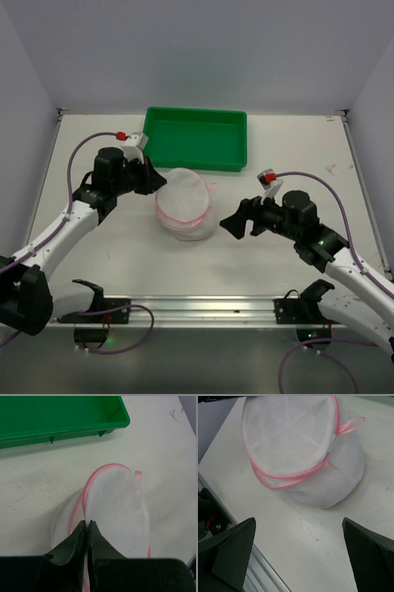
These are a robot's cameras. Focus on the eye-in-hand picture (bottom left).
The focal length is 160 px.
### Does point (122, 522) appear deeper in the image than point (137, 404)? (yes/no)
No

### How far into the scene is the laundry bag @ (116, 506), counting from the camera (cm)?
Approximately 18.3 centimeters.

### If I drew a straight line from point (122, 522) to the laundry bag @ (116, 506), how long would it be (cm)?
approx 2.1 centimeters

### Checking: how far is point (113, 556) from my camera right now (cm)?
The depth is 7.3 centimeters.

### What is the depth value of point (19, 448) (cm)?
About 29.9 centimeters.

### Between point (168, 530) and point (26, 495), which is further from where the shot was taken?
point (168, 530)

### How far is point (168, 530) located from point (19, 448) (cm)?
42.4 centimeters

